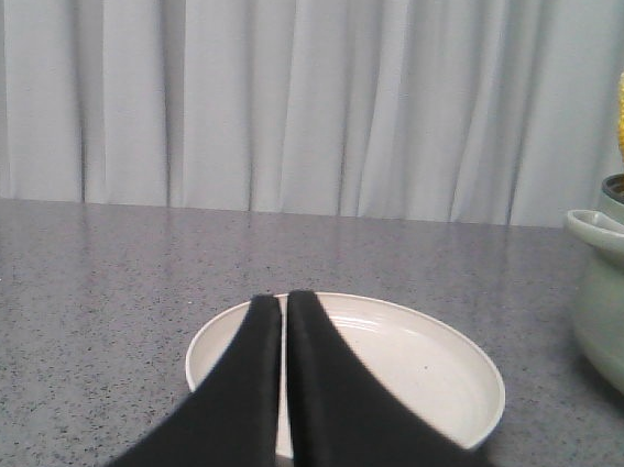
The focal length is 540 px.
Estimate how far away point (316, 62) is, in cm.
73.2
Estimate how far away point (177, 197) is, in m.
0.80
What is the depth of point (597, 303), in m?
0.36
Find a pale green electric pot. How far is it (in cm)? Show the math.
Location: (610, 302)
Edge pixels: (605, 180), (605, 376)
Apparent span = 376 - 180 = 196 px
True span ≈ 13.4 cm
Distance from the camera = focal length · true span / apparent span = 540 · 13.4 / 196 = 36.9 cm
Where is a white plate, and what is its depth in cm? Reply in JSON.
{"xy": [437, 371], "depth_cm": 37.4}
